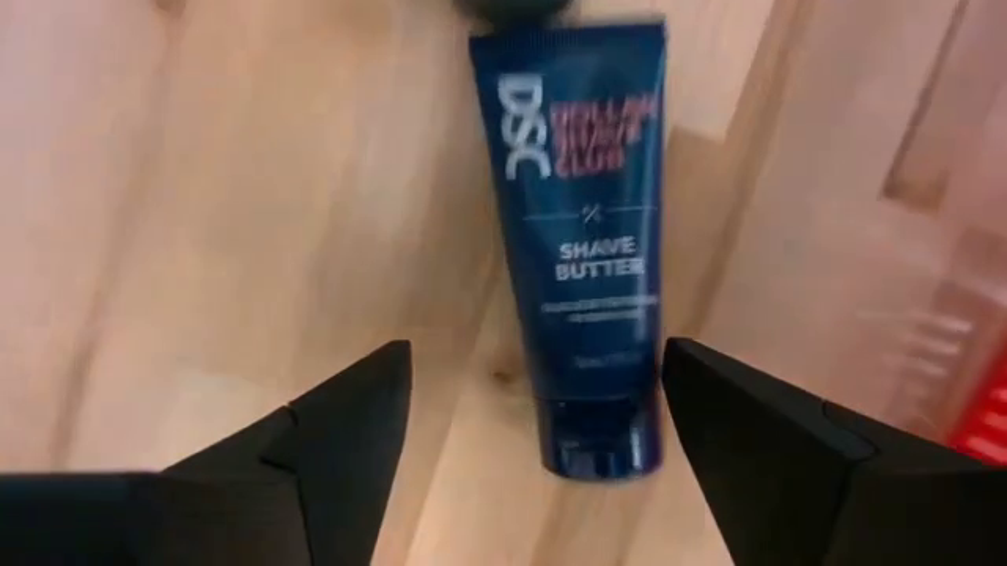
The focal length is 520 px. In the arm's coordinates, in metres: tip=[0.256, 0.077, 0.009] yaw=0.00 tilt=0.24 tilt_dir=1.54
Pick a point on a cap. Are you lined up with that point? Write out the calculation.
Cap: pixel (600, 434)
Where the gripper would land: (552, 370)
Offset right in the picture ~ 0.009 m
Offset up in the picture ~ -0.012 m
Picture right, in the arm's axes = (cos(yaw), sin(yaw)) = (cos(0.00), sin(0.00)) = (1.000, 0.000)
Picture up, in the arm's axes = (-sin(yaw), cos(yaw)) = (0.000, 1.000)
Move = offset right * picture right + offset up * picture up = 0.009 * (1.000, 0.000) + (-0.012) * (0.000, 1.000) = (0.009, -0.012) m
New position = tip + move = (0.256, 0.077) + (0.009, -0.012) = (0.265, 0.065) m
Length of the move = sqrt(0.009**2 + (-0.012)**2) = 0.015 m
Lined up (within 0.02 m)? 0.015 < 0.02, so yes
